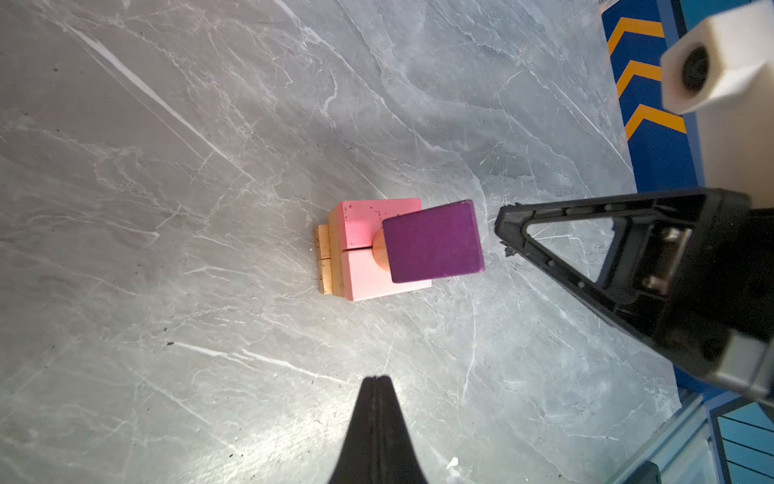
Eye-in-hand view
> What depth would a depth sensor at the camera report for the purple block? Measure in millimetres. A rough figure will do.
Its depth is about 120 millimetres.
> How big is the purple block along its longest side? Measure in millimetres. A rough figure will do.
around 41 millimetres
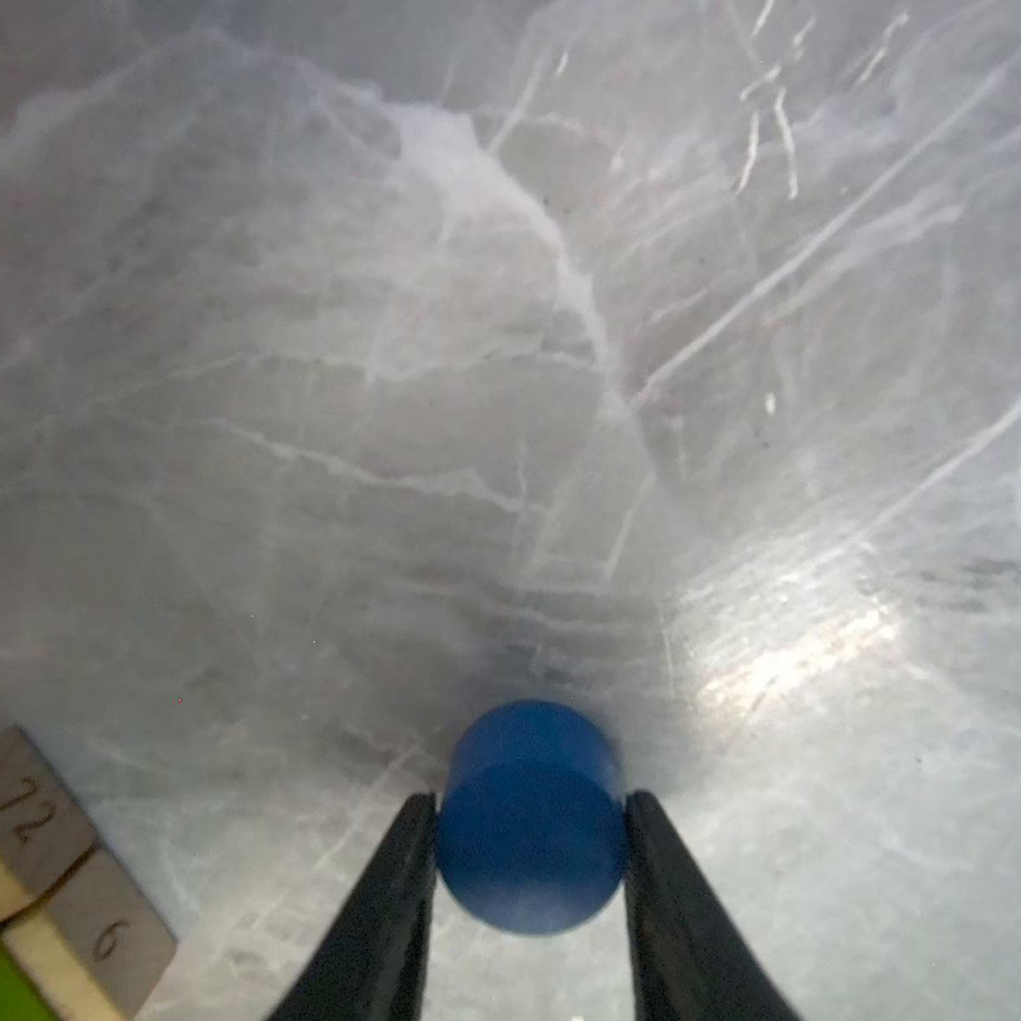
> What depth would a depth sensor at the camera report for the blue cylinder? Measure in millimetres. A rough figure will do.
Its depth is about 85 millimetres.
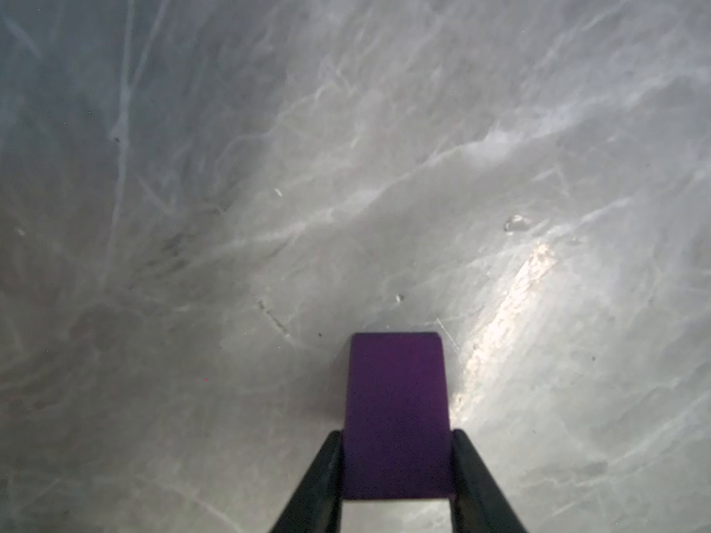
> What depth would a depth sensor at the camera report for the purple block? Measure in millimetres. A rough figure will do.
Its depth is about 85 millimetres.
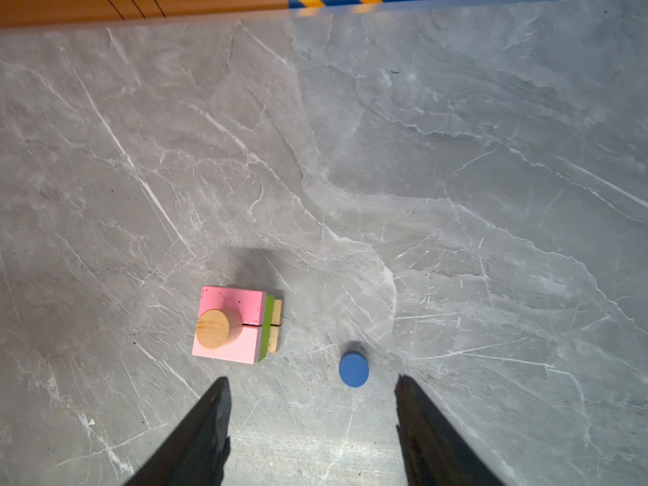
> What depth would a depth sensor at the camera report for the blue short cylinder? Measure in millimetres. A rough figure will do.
Its depth is about 275 millimetres.
